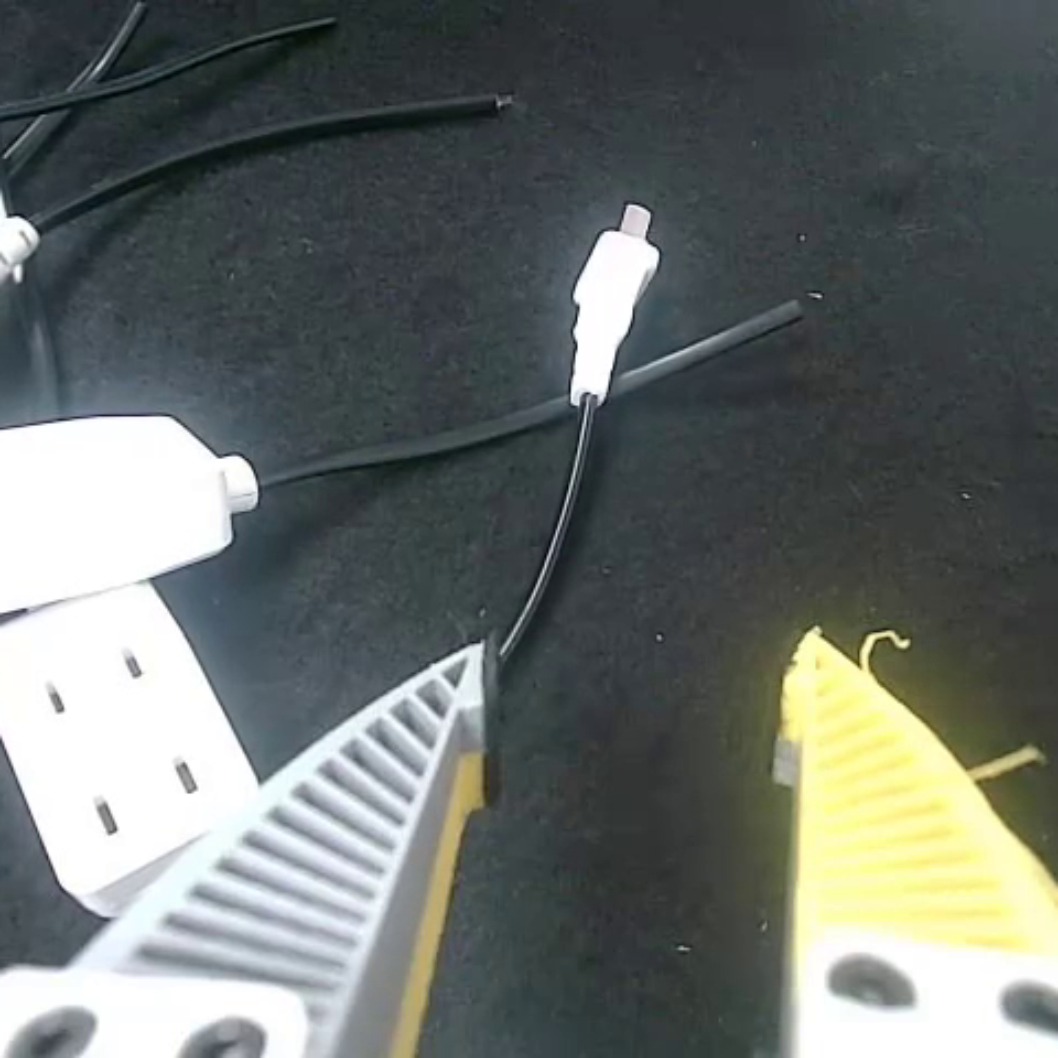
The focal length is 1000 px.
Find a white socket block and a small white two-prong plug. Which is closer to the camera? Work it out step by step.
White socket block: pixel (109, 741), depth ≈ 15.5 cm
Small white two-prong plug: pixel (613, 298), depth ≈ 22.7 cm
Compare the depths: 15.5 < 22.7
Closer: white socket block
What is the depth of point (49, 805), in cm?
14.9
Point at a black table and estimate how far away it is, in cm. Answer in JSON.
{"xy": [1056, 329], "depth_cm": 26.8}
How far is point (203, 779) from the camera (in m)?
0.153
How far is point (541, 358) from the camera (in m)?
0.233
